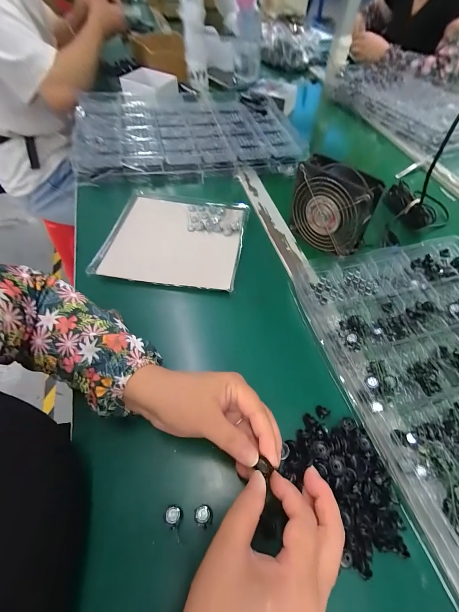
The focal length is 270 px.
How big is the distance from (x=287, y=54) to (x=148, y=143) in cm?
88.6

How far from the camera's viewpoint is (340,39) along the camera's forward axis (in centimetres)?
96.3

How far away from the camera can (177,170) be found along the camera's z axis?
571mm

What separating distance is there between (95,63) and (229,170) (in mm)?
731

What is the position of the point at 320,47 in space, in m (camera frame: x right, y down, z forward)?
(0.420, -1.122, 1.308)

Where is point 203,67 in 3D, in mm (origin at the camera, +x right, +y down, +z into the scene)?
(-66, -719, 938)

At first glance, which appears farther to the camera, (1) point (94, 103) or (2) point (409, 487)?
(1) point (94, 103)

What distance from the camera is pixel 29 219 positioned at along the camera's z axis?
74.93 inches

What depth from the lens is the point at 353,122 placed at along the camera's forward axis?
91.8 cm

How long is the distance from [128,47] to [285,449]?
4.301ft

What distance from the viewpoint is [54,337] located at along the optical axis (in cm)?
27.3

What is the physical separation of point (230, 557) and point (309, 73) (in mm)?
1523

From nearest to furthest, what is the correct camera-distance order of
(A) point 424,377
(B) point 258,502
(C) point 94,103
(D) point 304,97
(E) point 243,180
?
(B) point 258,502 < (A) point 424,377 < (E) point 243,180 < (C) point 94,103 < (D) point 304,97

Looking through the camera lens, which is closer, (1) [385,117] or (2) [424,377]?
(2) [424,377]

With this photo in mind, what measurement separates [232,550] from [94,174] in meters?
0.60

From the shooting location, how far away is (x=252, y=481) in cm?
18.5

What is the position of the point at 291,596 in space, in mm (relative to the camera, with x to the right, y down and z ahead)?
(34, 158, 128)

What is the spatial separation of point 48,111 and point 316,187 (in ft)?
2.67

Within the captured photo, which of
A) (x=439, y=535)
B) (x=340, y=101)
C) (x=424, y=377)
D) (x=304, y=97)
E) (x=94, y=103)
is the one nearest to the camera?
(x=439, y=535)

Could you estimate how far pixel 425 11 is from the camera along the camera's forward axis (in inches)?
45.54

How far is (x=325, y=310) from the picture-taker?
353 millimetres

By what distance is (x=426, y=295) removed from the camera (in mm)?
374

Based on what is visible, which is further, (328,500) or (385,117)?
(385,117)
